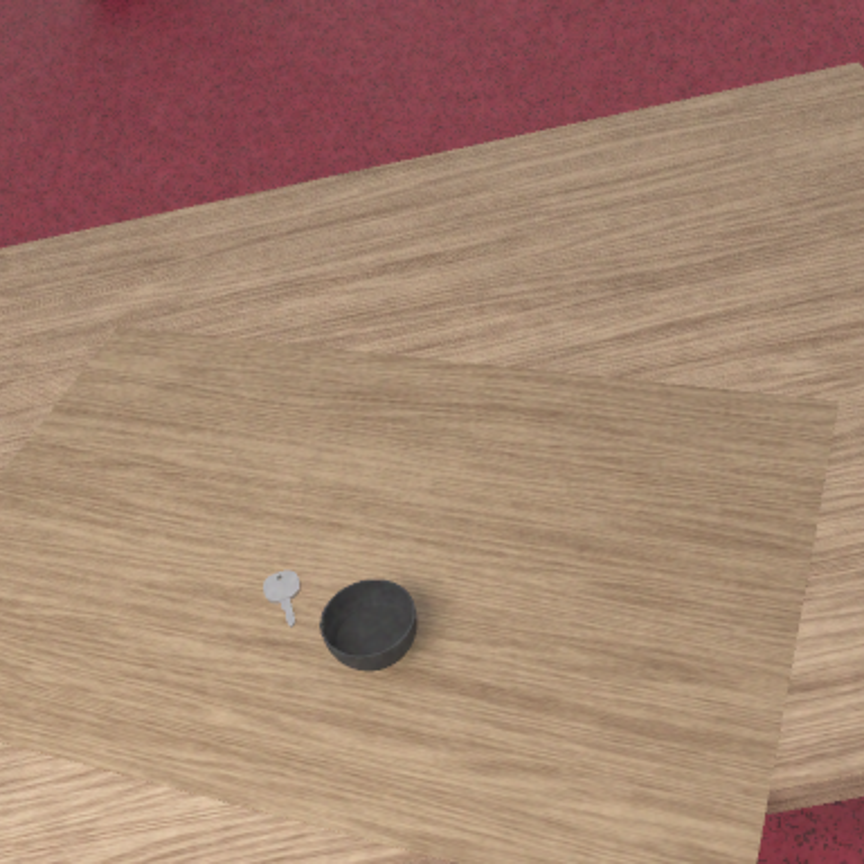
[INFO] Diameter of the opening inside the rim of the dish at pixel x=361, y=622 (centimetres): 5.8cm
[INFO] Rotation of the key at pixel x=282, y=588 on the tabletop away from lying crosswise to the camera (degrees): 74 degrees
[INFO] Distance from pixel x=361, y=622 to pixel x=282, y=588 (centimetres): 6.9cm
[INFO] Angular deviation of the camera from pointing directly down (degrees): 47 degrees
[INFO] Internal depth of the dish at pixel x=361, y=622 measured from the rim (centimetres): 2.1cm
